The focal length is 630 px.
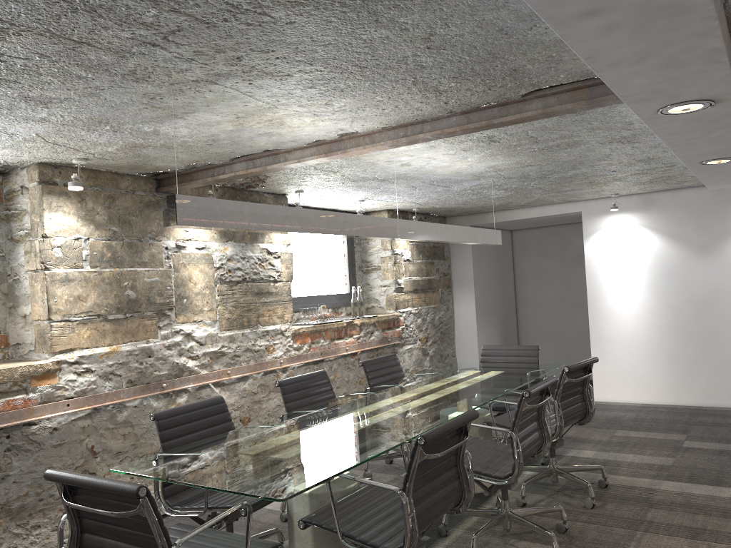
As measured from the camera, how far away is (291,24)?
73.1 inches

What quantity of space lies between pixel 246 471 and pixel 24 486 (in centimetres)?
163

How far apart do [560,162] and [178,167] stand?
2.55 meters

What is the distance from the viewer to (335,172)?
427 cm

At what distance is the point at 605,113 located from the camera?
3114mm

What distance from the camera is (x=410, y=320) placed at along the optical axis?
6704 millimetres

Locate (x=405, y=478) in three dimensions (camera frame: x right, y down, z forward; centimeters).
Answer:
(14, 73, 225)

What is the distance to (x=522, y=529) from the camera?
11.3 ft

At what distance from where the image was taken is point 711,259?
6.12 meters

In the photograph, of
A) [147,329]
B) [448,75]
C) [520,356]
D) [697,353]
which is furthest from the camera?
[697,353]

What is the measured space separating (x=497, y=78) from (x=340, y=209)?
391cm

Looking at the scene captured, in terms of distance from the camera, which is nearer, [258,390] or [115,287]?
[115,287]

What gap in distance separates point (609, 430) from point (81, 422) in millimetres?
4198

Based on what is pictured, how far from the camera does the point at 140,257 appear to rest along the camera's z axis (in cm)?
393

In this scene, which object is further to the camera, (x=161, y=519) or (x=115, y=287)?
(x=115, y=287)

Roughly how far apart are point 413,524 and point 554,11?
1702 mm

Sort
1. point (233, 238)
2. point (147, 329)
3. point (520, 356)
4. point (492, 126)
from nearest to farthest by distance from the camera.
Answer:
point (492, 126)
point (147, 329)
point (233, 238)
point (520, 356)

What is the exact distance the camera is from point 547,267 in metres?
8.37

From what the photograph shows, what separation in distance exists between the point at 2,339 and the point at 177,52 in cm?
237

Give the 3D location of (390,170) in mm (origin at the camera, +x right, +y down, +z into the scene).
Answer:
(168, -705, 4327)

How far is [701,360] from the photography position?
20.3ft

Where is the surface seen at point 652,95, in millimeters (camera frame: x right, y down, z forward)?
(1060, -661, 2341)

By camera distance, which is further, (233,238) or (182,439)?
(233,238)
